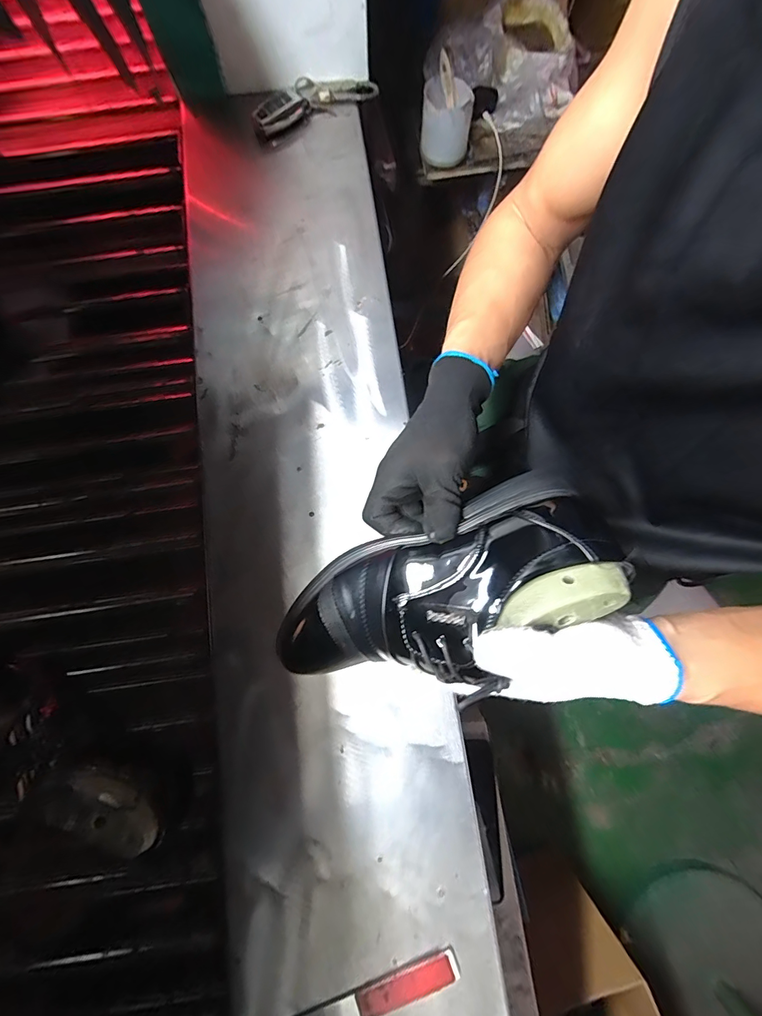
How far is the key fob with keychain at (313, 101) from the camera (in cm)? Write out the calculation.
Endpoints: (254, 131), (372, 81)
Actual span ~ 16.4 cm
Span in pixels = sqrt((372 - 254)**2 + (131 - 81)**2) = 128 px
Focal length ~ 400 px
Distance from the camera = focal length * actual span / span in pixels = 400 * 16.4 / 128 = 51.2 cm
